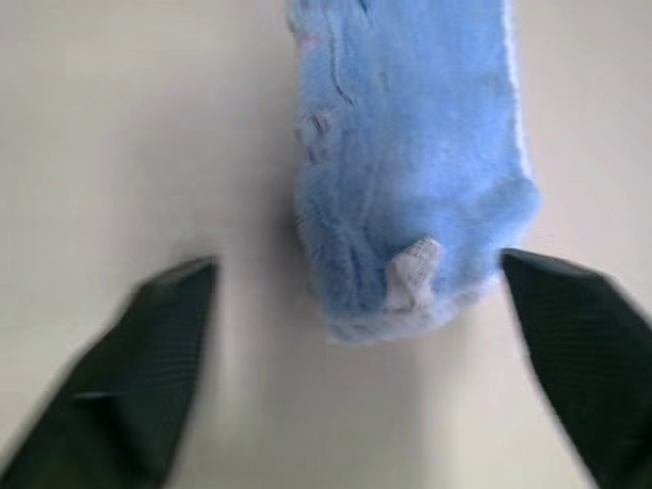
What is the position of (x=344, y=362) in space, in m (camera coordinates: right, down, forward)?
(0.006, 0.034, 0.115)

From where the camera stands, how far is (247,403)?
103mm

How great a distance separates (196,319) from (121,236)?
32 mm

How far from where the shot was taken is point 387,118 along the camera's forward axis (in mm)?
122

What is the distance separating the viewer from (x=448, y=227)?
0.420 feet

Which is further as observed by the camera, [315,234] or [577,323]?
[315,234]

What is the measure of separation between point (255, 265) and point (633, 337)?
7.9 centimetres

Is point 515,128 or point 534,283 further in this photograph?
point 515,128

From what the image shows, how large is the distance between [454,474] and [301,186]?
112mm

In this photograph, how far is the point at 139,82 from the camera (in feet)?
0.324

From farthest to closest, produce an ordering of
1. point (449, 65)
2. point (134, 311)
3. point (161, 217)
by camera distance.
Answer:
point (449, 65) → point (161, 217) → point (134, 311)

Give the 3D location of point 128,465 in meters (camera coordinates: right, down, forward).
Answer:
(-0.031, 0.035, 0.063)

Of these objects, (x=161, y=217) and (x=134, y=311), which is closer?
(x=134, y=311)

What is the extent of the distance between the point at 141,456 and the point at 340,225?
0.233ft

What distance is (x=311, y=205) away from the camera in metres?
0.112

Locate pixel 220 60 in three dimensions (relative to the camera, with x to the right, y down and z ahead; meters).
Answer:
(-0.026, -0.047, 0.104)

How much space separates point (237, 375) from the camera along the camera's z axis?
0.102 m

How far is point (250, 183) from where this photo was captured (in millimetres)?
106

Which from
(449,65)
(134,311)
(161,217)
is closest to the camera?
(134,311)

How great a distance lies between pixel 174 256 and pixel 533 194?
0.128 m

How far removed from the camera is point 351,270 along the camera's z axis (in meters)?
0.112

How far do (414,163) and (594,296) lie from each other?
0.217 ft

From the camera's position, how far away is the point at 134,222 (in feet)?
0.318
